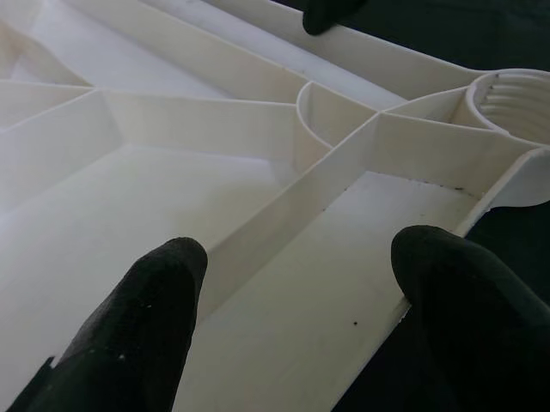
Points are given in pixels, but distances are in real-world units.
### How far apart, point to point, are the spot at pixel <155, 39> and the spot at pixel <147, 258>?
24.5 cm

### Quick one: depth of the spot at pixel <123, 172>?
19.4 cm

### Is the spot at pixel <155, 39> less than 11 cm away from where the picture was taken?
no

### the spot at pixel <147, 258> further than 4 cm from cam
yes

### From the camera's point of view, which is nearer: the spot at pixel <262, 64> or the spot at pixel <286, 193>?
the spot at pixel <286, 193>

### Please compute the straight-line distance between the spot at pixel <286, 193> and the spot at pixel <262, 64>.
10.7 cm

